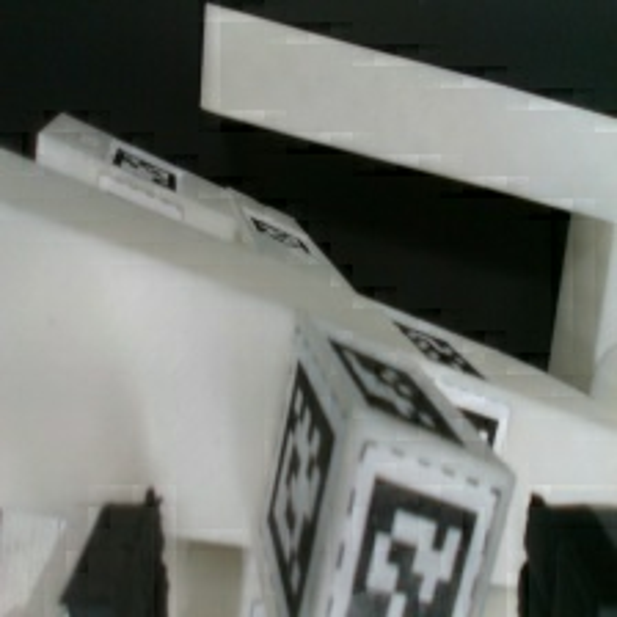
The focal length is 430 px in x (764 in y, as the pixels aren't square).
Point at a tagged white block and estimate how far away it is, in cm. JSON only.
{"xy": [384, 499], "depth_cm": 6.5}
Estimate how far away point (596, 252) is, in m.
0.17
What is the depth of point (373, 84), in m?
0.15
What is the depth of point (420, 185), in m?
0.19
